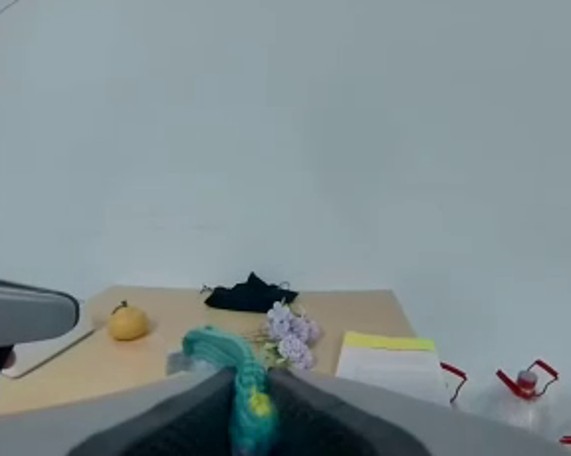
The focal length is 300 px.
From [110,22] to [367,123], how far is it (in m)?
1.001

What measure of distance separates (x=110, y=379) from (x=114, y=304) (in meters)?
0.426

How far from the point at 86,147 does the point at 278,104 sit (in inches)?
29.13

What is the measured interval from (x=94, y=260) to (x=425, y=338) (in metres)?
1.244

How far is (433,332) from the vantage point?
36.03 inches

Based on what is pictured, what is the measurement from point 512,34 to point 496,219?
1.909 feet

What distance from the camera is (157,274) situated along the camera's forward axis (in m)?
1.016

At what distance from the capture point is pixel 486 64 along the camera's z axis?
759 mm

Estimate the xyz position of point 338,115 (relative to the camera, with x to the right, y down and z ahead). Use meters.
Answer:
(0.157, -0.327, 0.847)

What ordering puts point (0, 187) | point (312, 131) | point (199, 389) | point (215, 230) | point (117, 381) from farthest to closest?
point (0, 187), point (215, 230), point (312, 131), point (117, 381), point (199, 389)

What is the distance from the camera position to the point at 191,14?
33.09 inches

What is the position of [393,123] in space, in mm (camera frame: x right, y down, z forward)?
(317, -300, 830)

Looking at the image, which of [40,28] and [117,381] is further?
[40,28]

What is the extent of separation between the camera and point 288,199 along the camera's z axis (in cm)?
90.8

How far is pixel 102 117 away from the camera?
0.940 metres

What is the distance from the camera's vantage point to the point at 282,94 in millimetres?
855

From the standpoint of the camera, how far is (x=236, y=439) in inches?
3.73

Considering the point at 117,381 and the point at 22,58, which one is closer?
the point at 117,381

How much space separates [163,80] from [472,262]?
3.790 ft

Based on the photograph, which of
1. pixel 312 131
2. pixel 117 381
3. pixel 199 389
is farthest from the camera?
pixel 312 131

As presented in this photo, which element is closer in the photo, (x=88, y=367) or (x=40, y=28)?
(x=88, y=367)

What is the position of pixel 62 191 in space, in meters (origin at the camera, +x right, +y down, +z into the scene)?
(-0.893, -0.147, 1.014)

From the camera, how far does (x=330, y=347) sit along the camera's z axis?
61.9 centimetres
